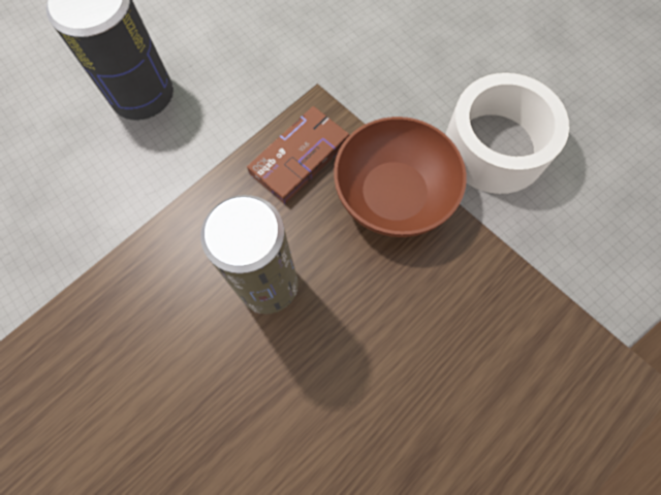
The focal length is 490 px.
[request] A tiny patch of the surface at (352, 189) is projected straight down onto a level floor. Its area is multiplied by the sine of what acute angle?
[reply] 50°
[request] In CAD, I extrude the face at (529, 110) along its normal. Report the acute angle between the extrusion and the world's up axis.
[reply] 90°
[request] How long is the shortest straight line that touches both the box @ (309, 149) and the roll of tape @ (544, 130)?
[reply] 93 mm
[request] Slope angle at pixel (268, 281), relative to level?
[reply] 90°
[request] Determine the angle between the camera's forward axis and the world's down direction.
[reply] 19°
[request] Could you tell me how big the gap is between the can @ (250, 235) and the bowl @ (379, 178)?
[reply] 63 mm
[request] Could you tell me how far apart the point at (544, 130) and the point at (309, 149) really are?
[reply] 220 mm
